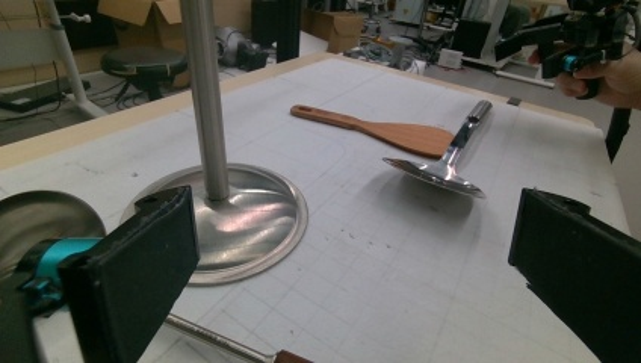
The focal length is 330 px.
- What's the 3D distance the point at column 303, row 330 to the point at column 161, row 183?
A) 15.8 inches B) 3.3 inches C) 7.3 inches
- C) 7.3 inches
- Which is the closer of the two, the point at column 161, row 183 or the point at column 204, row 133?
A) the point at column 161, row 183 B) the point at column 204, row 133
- B) the point at column 204, row 133
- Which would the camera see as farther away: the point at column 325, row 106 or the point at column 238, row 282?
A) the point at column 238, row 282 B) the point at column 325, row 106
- B) the point at column 325, row 106
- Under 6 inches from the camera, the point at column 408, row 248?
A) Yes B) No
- B) No
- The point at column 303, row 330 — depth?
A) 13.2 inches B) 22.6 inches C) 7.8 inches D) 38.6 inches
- C) 7.8 inches
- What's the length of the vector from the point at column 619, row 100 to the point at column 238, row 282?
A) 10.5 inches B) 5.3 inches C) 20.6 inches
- C) 20.6 inches
